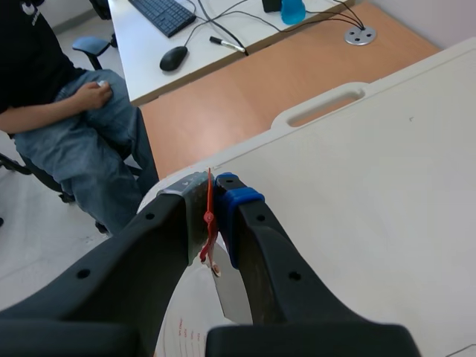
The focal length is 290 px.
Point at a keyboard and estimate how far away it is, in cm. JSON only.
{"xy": [167, 15], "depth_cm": 97.4}
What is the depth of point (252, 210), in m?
0.098
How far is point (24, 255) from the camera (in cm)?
148.5
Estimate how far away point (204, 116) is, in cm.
72.6
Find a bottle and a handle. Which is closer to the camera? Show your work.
Bottle: pixel (293, 10), depth ≈ 79.6 cm
Handle: pixel (352, 89), depth ≈ 38.0 cm
Comparison: 38.0 < 79.6
Closer to the camera: handle
